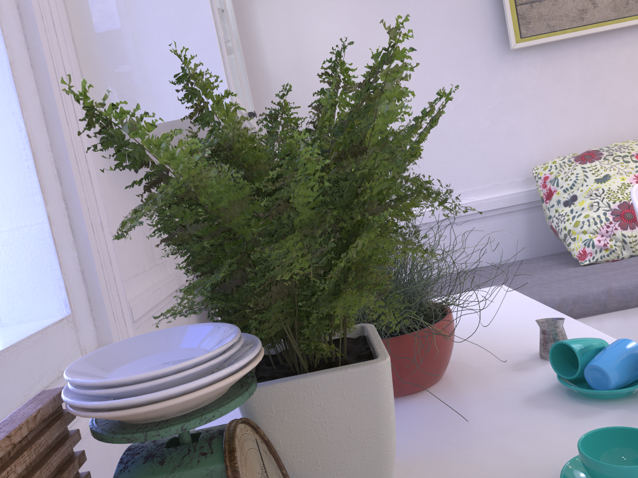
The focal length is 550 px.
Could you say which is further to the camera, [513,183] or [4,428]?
[513,183]

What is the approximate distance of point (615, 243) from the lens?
2053 mm

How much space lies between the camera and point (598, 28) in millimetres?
2396

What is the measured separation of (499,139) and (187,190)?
88.6 inches

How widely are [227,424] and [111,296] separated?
3.35 feet

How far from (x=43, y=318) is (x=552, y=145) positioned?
7.15ft

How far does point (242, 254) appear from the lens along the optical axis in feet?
1.76

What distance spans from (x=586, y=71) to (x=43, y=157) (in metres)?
2.27

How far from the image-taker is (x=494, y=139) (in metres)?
2.50

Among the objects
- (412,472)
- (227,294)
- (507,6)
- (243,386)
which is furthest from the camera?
(507,6)

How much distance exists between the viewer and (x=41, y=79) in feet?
4.29

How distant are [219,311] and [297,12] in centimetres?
213

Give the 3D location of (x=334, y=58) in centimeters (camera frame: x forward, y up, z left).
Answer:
(245, 80, -7)

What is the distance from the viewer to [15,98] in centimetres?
121

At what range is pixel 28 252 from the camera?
124 cm

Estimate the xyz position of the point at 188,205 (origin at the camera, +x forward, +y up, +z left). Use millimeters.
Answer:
(503, 31, 119)

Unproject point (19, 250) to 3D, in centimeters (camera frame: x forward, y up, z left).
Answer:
(124, -3, 67)

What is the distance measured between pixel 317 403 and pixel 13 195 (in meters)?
0.99

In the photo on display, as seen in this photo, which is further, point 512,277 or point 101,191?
point 512,277

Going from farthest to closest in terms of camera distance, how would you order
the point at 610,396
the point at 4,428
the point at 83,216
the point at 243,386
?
the point at 83,216 > the point at 610,396 > the point at 243,386 > the point at 4,428

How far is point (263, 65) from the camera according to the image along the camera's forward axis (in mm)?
2442

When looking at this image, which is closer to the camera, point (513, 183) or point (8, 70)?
point (8, 70)

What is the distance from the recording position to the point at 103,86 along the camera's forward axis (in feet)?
4.98
